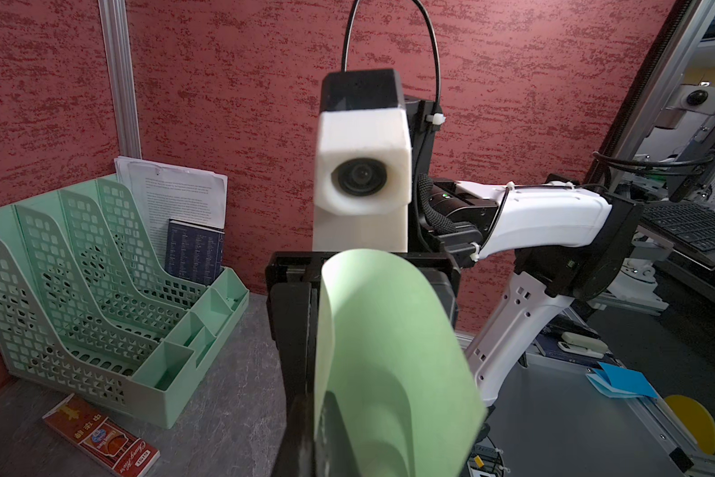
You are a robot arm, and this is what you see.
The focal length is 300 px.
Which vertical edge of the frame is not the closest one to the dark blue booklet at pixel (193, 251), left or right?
right

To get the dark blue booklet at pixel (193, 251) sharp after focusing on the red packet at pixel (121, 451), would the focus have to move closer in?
no

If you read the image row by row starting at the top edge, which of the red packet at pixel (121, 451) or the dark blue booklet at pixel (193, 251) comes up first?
the dark blue booklet

